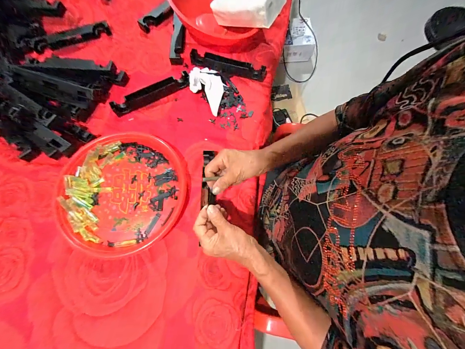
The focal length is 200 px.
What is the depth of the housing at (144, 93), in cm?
46.7
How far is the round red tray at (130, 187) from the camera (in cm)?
40.0
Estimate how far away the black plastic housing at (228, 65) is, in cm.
49.6
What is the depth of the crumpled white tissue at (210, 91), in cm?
47.5
